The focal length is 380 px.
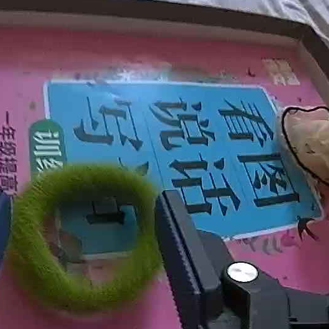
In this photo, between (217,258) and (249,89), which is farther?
(249,89)

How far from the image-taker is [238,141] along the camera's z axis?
0.25 meters

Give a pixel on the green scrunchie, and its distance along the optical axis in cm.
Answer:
(85, 240), 18.0 cm

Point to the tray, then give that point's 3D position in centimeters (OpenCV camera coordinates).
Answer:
(129, 10), at (-2.3, -11.1, 26.0)

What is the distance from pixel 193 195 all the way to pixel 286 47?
195 millimetres

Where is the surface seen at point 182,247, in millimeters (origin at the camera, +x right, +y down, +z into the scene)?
(5, 21, 96)

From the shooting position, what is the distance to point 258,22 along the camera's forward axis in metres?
0.31

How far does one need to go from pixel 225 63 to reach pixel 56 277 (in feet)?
0.69

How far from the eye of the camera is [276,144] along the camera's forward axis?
260mm

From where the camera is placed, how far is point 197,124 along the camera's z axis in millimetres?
245

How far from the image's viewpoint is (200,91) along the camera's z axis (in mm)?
263

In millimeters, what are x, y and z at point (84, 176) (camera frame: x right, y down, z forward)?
(-37, 6, 177)

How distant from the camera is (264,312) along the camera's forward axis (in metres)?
0.07

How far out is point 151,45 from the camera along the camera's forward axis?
0.891 feet

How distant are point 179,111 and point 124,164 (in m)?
0.06

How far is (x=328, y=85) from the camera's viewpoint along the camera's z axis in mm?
311

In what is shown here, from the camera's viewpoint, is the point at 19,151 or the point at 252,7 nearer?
the point at 19,151

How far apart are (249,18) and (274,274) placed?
0.674 ft

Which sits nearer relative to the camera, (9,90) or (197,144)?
(9,90)
